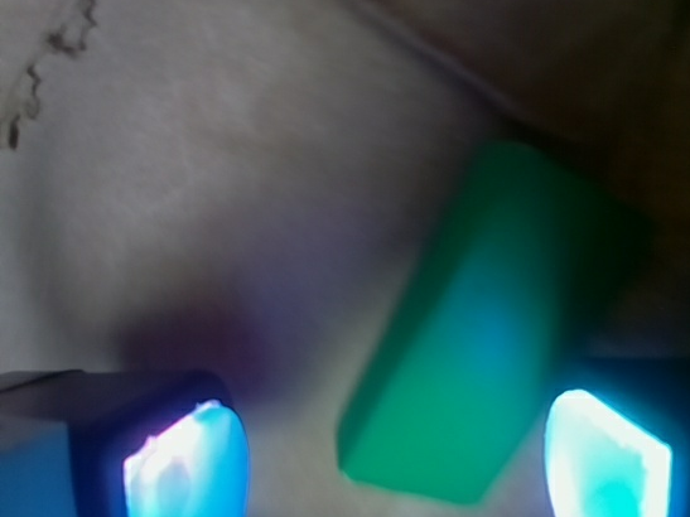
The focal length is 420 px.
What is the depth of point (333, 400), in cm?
8.2
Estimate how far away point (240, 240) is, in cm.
7.1
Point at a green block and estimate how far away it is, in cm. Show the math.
Location: (534, 250)
Endpoints: (392, 488), (575, 177)
Span in pixels = √((575 - 392)² + (488 - 177)²) = 361 px
Physical span ≈ 6.0 cm
Depth = focal length · physical span / span in pixels = 420 · 6.0 / 361 = 7.0 cm
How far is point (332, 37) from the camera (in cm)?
6.4
